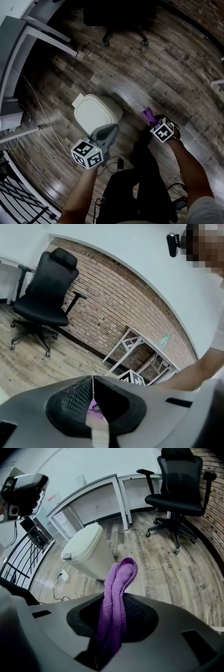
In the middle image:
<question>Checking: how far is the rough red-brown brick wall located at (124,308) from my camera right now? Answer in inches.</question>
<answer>48 in</answer>
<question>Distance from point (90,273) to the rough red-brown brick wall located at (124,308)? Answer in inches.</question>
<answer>28 in</answer>
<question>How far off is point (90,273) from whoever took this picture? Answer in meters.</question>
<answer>0.97 m</answer>
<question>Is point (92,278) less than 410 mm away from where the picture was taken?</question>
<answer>No</answer>
